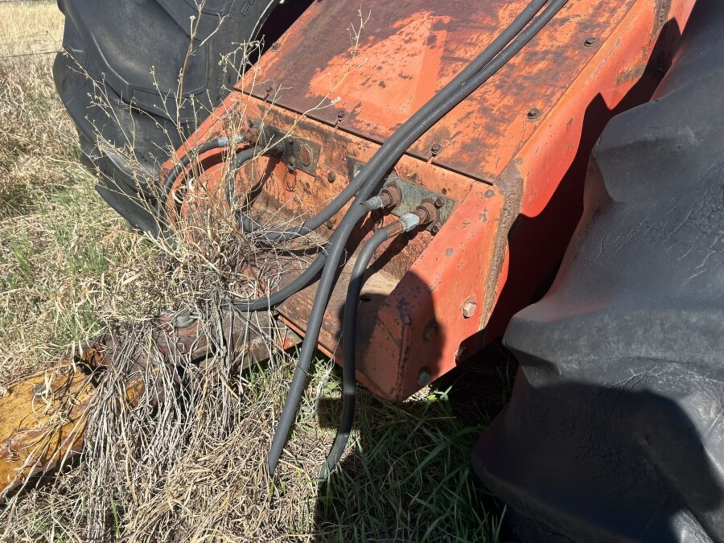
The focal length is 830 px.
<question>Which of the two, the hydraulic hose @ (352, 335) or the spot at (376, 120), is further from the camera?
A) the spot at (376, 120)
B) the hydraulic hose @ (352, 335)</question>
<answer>A</answer>
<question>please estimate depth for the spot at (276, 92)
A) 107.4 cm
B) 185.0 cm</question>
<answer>B</answer>
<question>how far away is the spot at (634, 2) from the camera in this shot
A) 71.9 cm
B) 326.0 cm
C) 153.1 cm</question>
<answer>C</answer>
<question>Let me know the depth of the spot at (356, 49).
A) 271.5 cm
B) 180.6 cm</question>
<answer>B</answer>
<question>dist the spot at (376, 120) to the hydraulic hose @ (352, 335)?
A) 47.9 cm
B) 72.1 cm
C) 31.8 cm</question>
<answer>A</answer>
